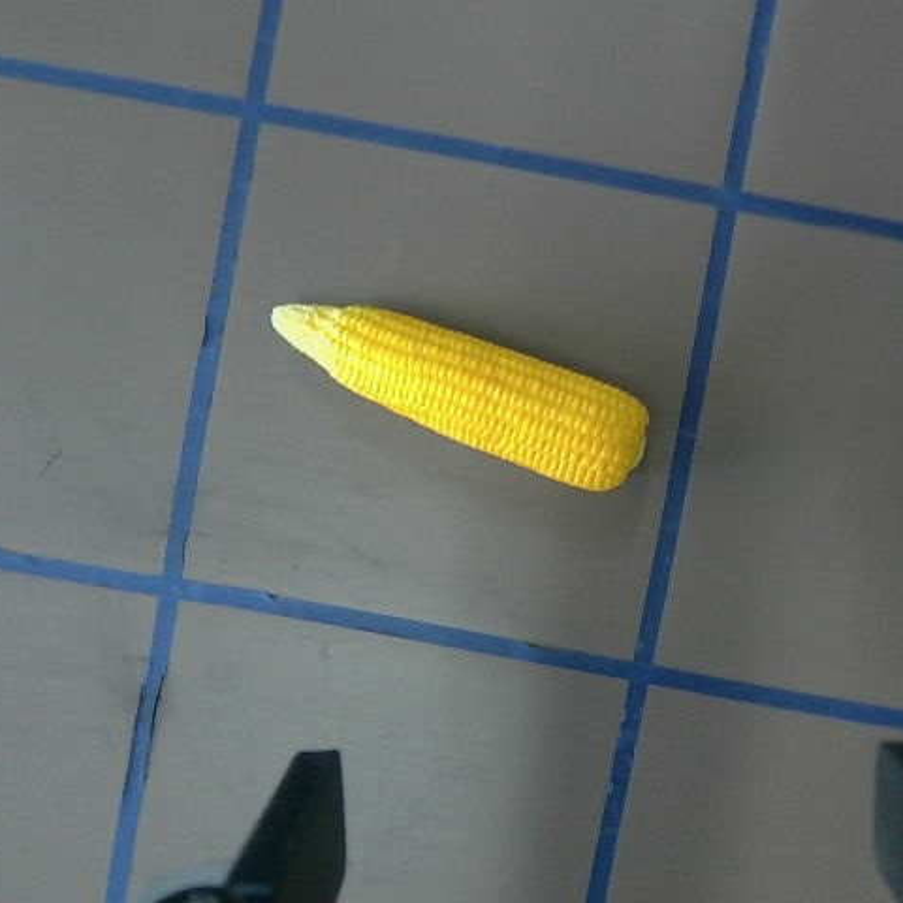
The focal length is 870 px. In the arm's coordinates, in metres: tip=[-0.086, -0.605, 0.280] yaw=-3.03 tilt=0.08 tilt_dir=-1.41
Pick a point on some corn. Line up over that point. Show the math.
Corn: at (538, 414)
Where the gripper would land: (561, 557)
Offset right in the picture ≈ -0.011 m
Offset up in the picture ≈ 0.071 m
Picture right, in the arm's axes = (cos(yaw), sin(yaw)) = (cos(-3.03), sin(-3.03)) = (-0.994, -0.111)
Picture up, in the arm's axes = (-sin(yaw), cos(yaw)) = (0.111, -0.994)
Move = offset right * picture right + offset up * picture up = -0.011 * (-0.994, -0.111) + 0.071 * (0.111, -0.994) = (0.019, -0.069) m
Target = tip + move = (-0.086, -0.605) + (0.019, -0.069) = (-0.067, -0.674) m
Length of the move = sqrt(0.019^2 + (-0.069)^2) = 0.072 m
Lined up to begin with (within 0.02 m)? 0.072 >= 0.02, so no
